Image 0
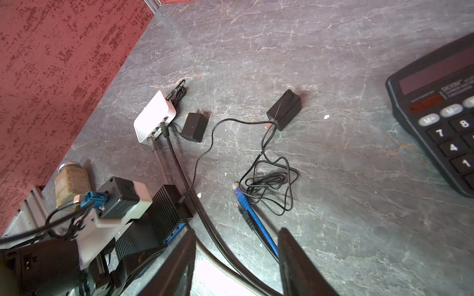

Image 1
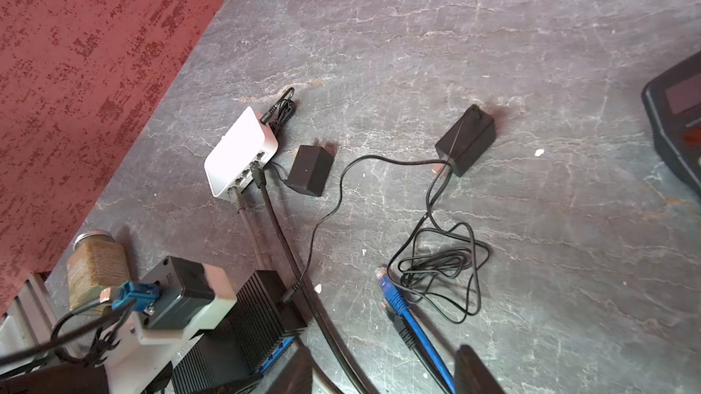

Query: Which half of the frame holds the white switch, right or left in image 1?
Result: Left
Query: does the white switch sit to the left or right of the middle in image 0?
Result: Left
